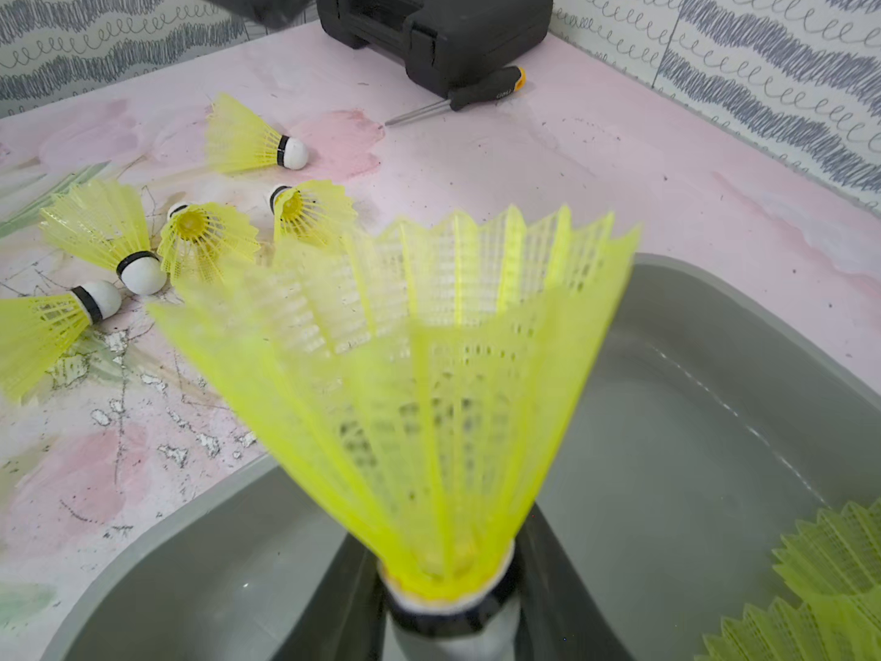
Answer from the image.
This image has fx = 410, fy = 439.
Prompt: If the arm slides the neon-yellow shuttlecock at (867, 565) to the left in the image, does that move it away from or toward the near-end shuttlecock at (312, 208)?
Response: toward

Prompt: Seen by the camera, which item is not farther left, the neon-yellow shuttlecock at (867, 565) or the near-end shuttlecock at (312, 208)?
Response: the neon-yellow shuttlecock

Prompt: Would it be incorrect to say the near-end shuttlecock at (312, 208) sits farther from the lens than the neon-yellow shuttlecock at (867, 565)?
Response: no

